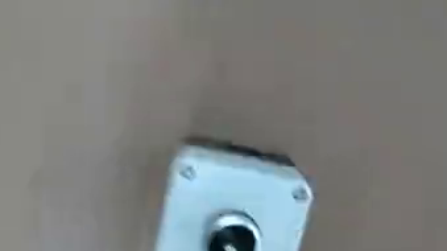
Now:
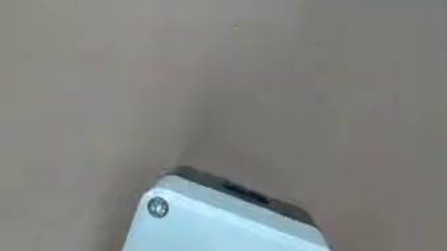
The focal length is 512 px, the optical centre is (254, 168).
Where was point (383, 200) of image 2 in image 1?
[344, 140]
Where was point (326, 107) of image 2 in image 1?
[293, 77]
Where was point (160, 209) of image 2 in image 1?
[189, 173]
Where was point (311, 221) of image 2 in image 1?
[294, 163]
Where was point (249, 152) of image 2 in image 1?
[241, 119]
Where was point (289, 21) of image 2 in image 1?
[257, 17]
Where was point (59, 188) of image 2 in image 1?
[105, 166]
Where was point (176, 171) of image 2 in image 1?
[189, 141]
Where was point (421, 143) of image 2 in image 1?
[367, 94]
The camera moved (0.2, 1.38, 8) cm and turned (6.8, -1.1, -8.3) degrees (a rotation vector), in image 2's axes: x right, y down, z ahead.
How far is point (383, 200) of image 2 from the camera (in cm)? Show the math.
Same point in image 1: (344, 140)
Lens distortion: small
Without the rotation = (344, 140) rotated by (-6.8, 1.1, 8.3) degrees = (353, 215)
Disparity in x = 353 - 383 = -30 px
Pixels from centre = 353 - 254 = 99 px
Depth = (focal length · move right - pixels from centre · move ahead) / disparity = (512 · 0.2 - 99 · 8) / (-30) = (102.4 - 792) / (-30) = -689.6 / (-30) = 23.0 cm
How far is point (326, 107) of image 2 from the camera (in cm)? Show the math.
Same point in image 1: (293, 77)
Lens distortion: small
Without the rotation = (293, 77) rotated by (-6.8, 1.1, 8.3) degrees = (311, 146)
Disparity in y = 146 - 107 = 39 px
Pixels from centre = 146 - 168 = -22 px
Depth = (focal length · move down - pixels from centre · move ahead) / disparity = (512 · 1.38 - (-22) · 8) / 39 = (706.56 - (-176)) / 39 = 882.56 / 39 = 22.6 cm
